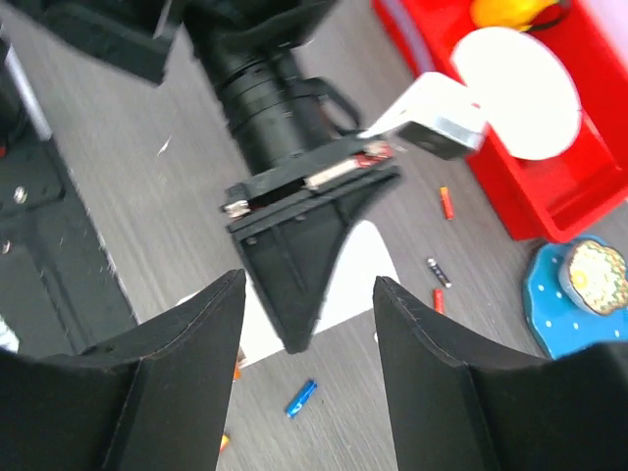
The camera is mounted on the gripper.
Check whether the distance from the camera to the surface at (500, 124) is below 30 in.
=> Yes
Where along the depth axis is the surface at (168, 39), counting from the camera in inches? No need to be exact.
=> Roughly 8 in.
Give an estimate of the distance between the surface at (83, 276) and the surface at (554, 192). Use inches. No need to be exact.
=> Looks like 24 in.
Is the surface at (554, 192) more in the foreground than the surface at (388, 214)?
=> No
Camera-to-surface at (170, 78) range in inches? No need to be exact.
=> 18 in from the camera.
